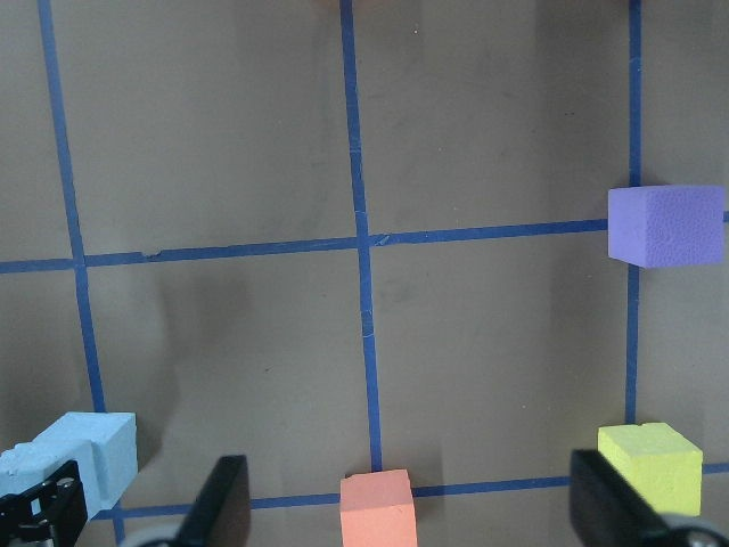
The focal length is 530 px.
Aligning the claw with the block at x=662, y=227 in the tool frame takes 211 mm to the right and 66 mm up.
